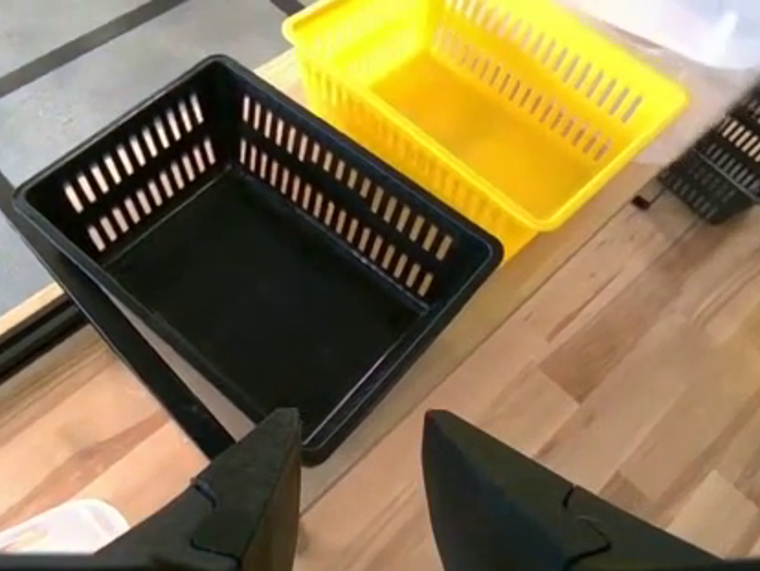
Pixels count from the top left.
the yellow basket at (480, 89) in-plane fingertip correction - 8.4 cm right, then 7.3 cm up.
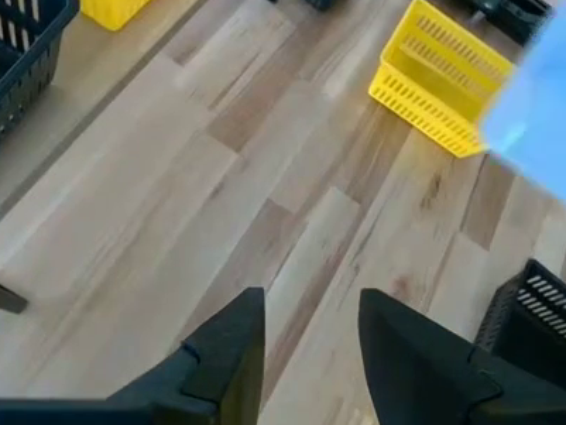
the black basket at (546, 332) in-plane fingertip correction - 26.3 cm right, then 20.0 cm down.
